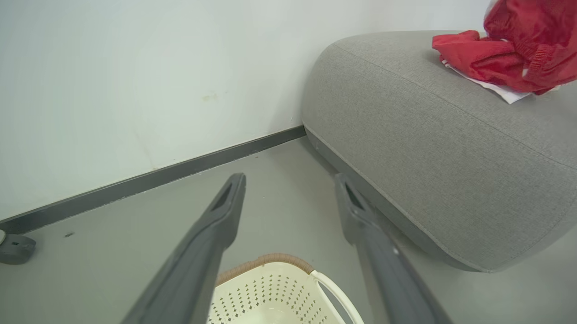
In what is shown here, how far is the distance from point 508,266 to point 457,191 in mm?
157

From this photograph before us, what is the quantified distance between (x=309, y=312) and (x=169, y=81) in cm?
50.2

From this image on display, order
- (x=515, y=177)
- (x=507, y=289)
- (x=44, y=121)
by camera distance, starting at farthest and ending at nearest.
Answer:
(x=507, y=289)
(x=44, y=121)
(x=515, y=177)

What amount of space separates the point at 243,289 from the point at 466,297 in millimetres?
468

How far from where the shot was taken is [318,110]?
1.887ft

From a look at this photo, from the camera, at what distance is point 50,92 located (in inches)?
13.70

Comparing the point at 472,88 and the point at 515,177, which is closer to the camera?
the point at 515,177

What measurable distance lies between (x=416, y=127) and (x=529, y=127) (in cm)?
15.0

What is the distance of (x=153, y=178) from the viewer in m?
0.55

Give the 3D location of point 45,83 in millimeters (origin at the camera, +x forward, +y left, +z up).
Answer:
(338, 386, 125)

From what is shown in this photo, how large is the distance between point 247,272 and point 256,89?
0.43 meters

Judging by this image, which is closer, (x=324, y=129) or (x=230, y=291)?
(x=230, y=291)

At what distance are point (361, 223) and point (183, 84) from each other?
48.3 cm

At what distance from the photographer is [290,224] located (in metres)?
0.54

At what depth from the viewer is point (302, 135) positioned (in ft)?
2.58

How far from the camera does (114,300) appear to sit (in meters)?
0.38

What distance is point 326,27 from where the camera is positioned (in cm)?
58.1

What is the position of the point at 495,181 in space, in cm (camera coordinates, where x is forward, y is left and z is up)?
(32.1, -30.7, -2.9)

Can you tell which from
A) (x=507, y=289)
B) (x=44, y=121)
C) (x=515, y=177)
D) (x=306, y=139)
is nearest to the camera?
(x=515, y=177)

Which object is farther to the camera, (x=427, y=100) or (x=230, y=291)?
(x=427, y=100)

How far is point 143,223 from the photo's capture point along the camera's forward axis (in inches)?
19.49

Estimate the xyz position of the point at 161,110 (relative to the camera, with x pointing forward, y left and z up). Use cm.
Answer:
(47.4, 26.8, 10.9)

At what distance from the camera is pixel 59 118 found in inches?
14.78
